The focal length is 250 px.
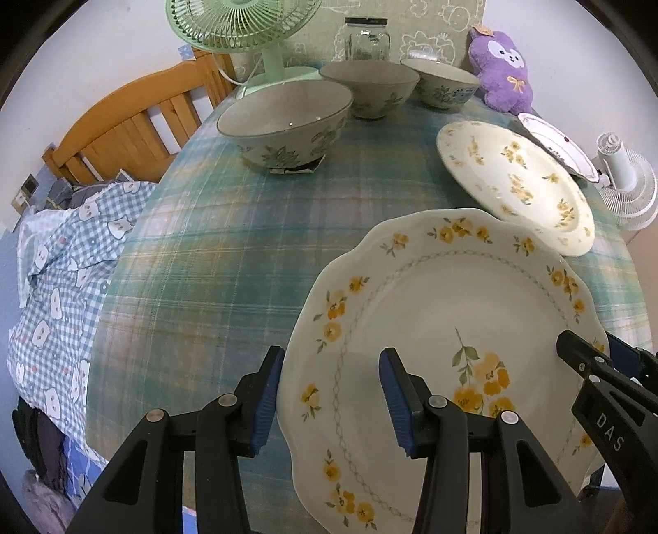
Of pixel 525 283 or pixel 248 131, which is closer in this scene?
pixel 525 283

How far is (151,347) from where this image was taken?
0.546 feet

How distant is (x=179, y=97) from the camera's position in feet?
1.38

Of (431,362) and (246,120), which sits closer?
(431,362)

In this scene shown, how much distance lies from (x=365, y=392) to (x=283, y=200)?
178 millimetres

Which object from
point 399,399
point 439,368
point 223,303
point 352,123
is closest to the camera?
point 399,399

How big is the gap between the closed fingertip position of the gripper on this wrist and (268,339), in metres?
0.06

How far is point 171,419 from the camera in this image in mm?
65

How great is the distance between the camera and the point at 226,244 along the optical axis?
204 millimetres

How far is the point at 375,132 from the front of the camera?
0.27 metres

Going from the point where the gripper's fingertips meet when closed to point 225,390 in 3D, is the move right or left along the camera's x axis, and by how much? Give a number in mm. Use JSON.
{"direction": "left", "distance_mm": 73}

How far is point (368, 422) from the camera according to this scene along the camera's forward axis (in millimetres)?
113

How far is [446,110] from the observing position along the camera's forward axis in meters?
0.30

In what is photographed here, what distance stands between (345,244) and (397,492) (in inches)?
6.81

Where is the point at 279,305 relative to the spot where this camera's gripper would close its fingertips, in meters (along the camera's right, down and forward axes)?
(-0.037, -0.021, 0.047)

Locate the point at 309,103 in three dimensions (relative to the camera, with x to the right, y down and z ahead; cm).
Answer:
(-2.4, -19.2, 21.4)

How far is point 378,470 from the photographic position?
100mm

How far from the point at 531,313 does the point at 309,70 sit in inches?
20.63

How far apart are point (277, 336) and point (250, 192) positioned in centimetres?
14.8

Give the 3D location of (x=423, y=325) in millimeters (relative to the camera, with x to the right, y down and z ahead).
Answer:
(52, 22, 137)

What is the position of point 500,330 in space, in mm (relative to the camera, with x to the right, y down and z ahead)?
(107, 28, 133)

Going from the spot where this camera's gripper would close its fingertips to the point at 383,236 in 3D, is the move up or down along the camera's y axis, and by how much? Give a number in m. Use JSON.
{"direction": "up", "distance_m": 0.062}

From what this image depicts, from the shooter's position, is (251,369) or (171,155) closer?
(251,369)

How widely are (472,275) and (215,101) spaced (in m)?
0.66

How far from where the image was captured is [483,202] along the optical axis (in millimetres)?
166

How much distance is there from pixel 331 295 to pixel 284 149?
13.0 centimetres

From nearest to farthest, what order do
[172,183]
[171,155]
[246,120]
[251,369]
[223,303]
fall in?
[251,369] → [223,303] → [246,120] → [172,183] → [171,155]
